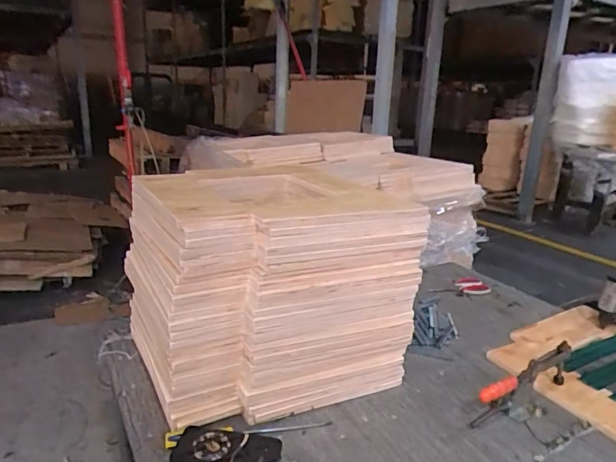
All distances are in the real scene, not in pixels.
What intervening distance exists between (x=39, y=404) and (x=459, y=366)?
148.4cm

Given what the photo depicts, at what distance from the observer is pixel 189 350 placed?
766mm

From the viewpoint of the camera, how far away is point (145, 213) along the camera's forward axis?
903 millimetres

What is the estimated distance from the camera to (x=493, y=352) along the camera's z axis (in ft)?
3.644

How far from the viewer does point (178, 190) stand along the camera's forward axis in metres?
0.909

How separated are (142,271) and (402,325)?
1.752 feet

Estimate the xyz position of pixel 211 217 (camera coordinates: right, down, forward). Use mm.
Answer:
(-156, -22, 743)

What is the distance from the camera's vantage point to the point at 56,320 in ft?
7.549

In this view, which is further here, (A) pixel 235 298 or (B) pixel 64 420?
(B) pixel 64 420

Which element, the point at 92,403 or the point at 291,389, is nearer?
the point at 291,389

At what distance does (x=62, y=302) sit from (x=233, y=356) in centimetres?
198.4

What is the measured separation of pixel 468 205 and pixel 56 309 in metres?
2.084

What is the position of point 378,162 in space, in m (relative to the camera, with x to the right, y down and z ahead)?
(0.338, -0.328, 2.208)

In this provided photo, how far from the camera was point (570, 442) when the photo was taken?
2.760 ft

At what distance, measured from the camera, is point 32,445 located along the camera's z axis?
1463mm

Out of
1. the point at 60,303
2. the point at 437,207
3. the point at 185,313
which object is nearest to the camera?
the point at 185,313

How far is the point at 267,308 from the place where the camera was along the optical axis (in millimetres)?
765

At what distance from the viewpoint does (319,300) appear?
32.18 inches

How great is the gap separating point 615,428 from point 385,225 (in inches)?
22.79

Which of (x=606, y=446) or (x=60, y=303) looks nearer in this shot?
(x=606, y=446)

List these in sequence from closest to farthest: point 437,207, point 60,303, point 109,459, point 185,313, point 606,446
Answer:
point 185,313 → point 606,446 → point 109,459 → point 437,207 → point 60,303

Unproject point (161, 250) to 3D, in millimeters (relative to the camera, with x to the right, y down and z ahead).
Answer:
(-257, 34, 810)

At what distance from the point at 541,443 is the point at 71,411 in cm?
151.8
